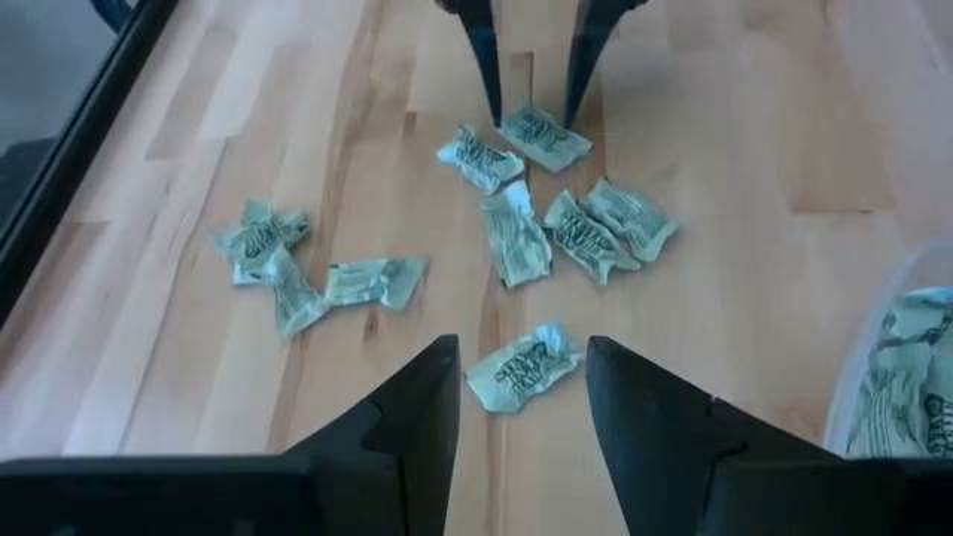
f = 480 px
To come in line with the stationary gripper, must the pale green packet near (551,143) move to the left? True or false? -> true
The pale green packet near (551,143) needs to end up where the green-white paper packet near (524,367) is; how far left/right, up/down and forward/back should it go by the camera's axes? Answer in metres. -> 0.021 left; 0.120 down; 0.060 back
